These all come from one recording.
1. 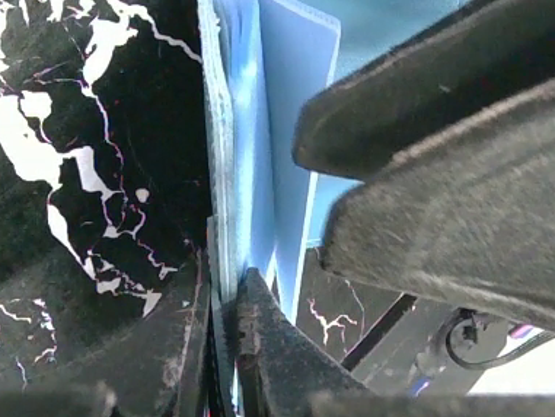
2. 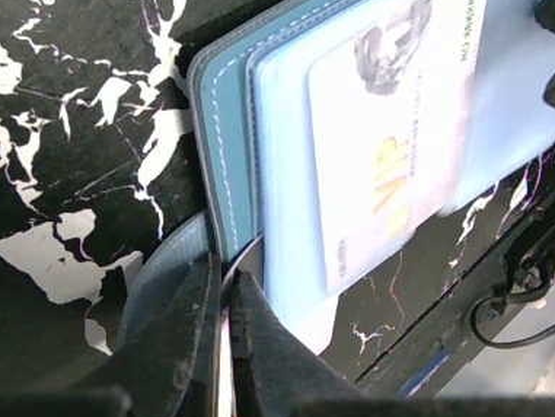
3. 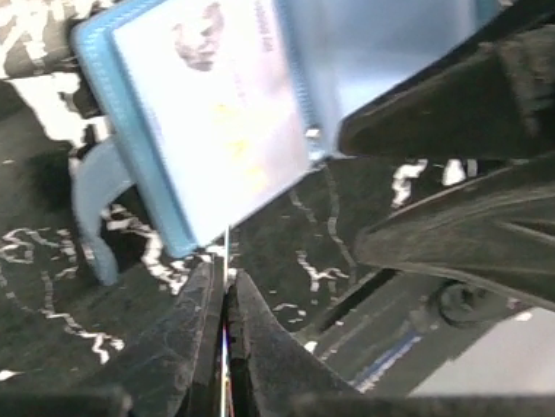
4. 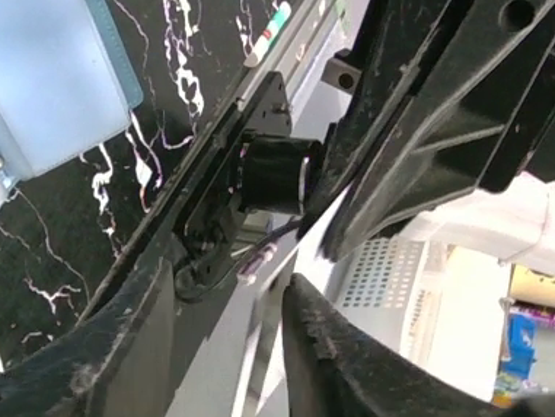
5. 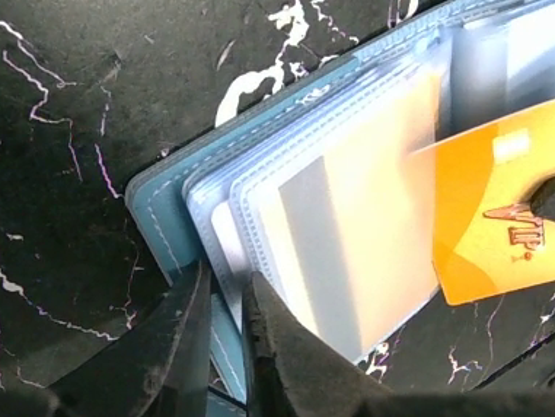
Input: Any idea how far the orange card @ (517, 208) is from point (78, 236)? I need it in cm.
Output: 11.9
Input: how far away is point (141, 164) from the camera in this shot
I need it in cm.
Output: 12.4
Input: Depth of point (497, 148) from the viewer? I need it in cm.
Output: 16.1
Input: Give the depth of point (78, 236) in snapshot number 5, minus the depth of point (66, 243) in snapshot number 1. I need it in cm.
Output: -4.2
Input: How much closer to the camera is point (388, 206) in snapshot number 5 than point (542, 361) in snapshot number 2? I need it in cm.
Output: 51.7
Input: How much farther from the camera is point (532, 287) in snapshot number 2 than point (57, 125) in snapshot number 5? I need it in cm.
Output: 26.6
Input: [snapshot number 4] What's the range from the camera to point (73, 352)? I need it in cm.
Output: 9.0
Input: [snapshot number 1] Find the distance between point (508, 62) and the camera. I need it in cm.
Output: 11.5
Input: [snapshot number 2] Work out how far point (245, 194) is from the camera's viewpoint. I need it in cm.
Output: 13.2
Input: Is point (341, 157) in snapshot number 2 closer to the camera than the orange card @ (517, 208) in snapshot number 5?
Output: Yep.
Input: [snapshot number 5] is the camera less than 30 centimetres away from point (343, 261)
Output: Yep.
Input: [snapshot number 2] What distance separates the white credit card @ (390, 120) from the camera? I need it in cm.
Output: 15.1
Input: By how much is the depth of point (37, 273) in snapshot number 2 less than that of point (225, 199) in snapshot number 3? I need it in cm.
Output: 13.2
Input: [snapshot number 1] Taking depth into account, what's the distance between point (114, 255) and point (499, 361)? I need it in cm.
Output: 33.4
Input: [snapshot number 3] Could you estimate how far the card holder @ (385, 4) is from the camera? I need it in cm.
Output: 25.2
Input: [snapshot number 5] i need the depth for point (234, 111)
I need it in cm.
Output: 13.0
